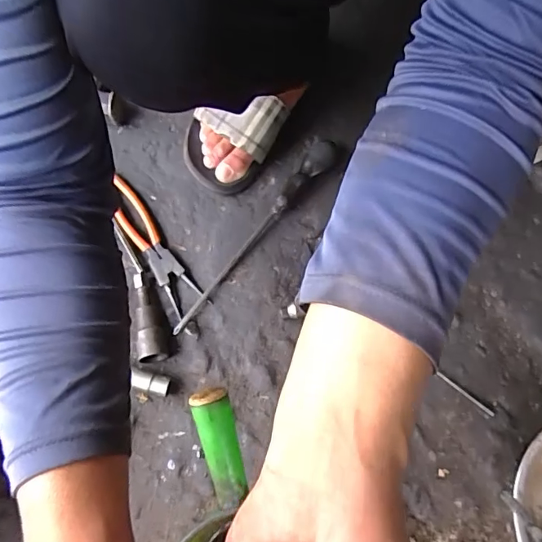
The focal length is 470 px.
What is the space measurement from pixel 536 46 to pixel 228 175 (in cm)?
39.7

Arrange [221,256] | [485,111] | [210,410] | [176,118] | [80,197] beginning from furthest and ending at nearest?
[176,118]
[221,256]
[210,410]
[80,197]
[485,111]

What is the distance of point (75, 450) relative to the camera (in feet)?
0.771

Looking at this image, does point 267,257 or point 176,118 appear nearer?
point 267,257

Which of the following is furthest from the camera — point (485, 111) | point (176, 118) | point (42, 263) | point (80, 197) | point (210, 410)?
point (176, 118)

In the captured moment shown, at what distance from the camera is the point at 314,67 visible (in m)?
0.632

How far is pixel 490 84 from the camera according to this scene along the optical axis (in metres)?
0.249

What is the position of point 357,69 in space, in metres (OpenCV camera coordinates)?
(0.116, -0.270, 0.634)

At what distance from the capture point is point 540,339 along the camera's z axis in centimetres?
54.2

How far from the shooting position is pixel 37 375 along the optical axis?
25.1cm

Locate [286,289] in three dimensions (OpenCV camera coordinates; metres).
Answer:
(0.019, 0.022, 0.563)

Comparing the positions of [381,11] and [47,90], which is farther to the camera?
[381,11]

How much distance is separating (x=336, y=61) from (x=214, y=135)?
196 millimetres

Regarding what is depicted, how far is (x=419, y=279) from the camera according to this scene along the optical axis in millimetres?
217

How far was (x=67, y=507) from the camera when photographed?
0.218 m

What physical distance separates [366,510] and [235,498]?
25.5 centimetres

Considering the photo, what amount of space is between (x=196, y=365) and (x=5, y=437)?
0.299 metres

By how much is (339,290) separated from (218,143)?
0.416 m

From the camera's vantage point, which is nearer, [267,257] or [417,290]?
[417,290]

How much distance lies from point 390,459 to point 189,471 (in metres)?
0.365

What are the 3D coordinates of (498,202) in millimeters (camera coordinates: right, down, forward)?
(117, -35, 243)

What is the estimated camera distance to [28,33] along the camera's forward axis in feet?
0.786

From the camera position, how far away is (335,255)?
0.238 metres
